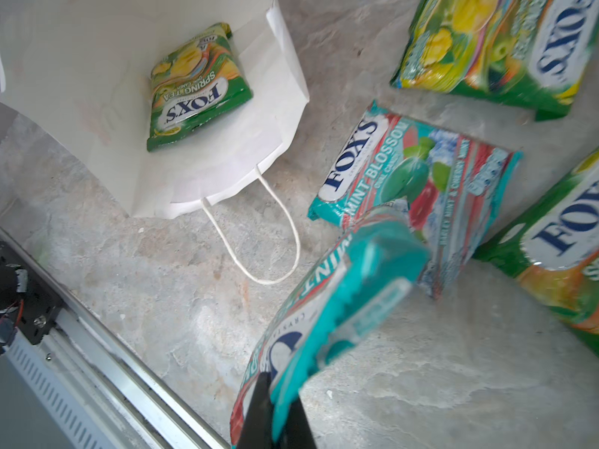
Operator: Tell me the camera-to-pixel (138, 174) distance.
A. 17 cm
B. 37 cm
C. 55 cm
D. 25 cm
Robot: D. 25 cm
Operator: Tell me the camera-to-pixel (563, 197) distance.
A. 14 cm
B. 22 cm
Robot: B. 22 cm
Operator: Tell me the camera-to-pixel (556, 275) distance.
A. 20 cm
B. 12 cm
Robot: A. 20 cm
